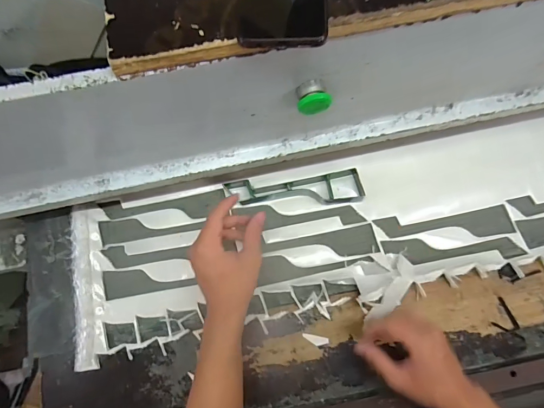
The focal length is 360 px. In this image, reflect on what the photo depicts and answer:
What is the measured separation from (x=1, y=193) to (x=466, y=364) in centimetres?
71.6

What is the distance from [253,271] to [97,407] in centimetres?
36.2

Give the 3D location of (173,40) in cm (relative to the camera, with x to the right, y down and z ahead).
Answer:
(-8.4, -14.0, 31.2)

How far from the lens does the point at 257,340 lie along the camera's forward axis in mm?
544

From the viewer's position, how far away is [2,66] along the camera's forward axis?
0.476 metres

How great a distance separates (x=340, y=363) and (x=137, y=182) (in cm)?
39.6

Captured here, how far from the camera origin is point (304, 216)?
1.918 ft

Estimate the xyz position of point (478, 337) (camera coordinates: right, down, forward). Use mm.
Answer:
(312, 201, 526)

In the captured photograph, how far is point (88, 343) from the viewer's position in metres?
0.548

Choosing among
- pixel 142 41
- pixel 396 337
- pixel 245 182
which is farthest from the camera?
pixel 245 182

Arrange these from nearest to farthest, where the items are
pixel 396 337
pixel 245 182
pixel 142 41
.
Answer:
pixel 142 41
pixel 396 337
pixel 245 182

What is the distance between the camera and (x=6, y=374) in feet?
5.059

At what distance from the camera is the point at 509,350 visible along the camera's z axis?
51.5 cm

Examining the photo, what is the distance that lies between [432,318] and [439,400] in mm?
165

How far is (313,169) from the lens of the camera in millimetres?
571

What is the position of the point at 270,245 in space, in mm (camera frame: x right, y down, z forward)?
(-2, 67, 573)

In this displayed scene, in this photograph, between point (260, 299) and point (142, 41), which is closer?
point (142, 41)

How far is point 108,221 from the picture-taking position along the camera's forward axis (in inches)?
23.45

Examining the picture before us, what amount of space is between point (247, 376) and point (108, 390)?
223mm

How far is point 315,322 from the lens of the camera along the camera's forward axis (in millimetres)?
543

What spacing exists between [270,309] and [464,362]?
0.989 feet

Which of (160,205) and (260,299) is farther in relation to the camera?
(160,205)

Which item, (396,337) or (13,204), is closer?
(396,337)
